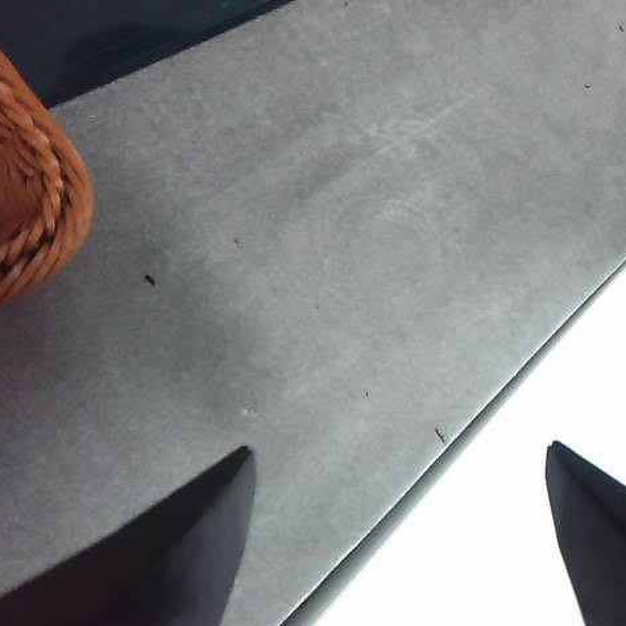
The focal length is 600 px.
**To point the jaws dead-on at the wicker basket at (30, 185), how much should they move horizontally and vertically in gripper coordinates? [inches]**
5.0 in to the left / 1.6 in up.

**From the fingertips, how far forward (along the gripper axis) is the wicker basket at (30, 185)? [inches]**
Roughly 4.0 in.

